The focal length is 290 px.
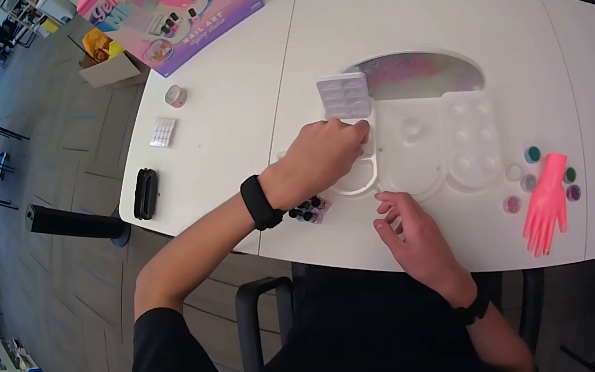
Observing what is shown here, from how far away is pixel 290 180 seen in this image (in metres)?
0.33

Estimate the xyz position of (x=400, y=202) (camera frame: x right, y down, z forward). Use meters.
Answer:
(0.135, 0.024, 0.366)

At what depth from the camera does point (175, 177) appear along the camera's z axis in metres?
0.59

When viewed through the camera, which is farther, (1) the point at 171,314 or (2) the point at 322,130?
(2) the point at 322,130

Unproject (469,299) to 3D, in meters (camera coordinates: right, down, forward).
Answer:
(0.227, 0.162, 0.323)

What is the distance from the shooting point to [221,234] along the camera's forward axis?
32.1 cm

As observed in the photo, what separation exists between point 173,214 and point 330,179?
0.38 meters

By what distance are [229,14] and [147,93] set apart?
11.82 inches

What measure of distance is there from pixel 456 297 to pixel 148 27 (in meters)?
0.74

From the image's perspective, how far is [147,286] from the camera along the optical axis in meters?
0.32

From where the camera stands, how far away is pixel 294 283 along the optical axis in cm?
71.3

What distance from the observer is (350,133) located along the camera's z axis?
1.163 feet

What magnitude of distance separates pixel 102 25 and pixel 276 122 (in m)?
0.43

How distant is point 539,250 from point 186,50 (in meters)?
0.85

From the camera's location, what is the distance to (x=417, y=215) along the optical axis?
35.3 cm

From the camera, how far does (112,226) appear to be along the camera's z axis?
1.62 m

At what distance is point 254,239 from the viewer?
50.8 cm

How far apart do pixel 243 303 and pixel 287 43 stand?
53.5cm

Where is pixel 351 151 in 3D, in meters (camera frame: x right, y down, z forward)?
(0.068, -0.043, 0.362)
